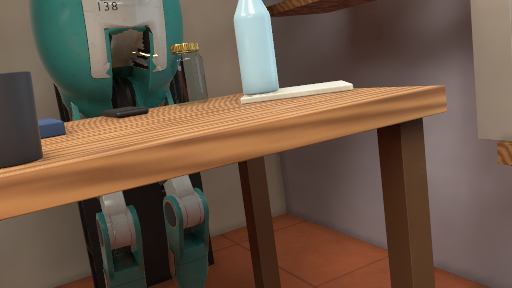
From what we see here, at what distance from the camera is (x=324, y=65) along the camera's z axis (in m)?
2.051

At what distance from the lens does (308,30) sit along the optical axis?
2099 mm

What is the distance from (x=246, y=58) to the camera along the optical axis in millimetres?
866

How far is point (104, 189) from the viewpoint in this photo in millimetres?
471

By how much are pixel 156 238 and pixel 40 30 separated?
3.212ft

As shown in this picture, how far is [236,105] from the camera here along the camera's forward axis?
2.792 ft

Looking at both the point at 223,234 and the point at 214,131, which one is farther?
the point at 223,234

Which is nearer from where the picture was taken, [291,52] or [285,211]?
[291,52]

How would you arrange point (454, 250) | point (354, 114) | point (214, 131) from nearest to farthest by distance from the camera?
point (214, 131) → point (354, 114) → point (454, 250)

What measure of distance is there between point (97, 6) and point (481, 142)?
1168 millimetres

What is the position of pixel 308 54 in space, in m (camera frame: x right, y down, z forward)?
(0.235, -0.400, 2.132)

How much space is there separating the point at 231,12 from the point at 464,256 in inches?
58.57

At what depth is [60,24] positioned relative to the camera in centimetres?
113.5

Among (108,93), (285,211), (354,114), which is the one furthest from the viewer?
(285,211)

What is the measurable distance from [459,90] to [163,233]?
1.206 metres

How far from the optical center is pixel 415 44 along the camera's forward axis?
5.288ft

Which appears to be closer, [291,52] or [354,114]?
[354,114]

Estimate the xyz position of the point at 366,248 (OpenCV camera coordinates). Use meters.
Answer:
(0.458, 0.434, 1.977)

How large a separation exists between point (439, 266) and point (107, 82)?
129.8 cm

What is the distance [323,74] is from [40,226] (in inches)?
53.01

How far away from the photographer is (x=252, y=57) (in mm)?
861

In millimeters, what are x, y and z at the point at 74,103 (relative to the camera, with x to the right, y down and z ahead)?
(-488, -109, 1280)

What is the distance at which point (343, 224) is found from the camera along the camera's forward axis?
2.156 meters
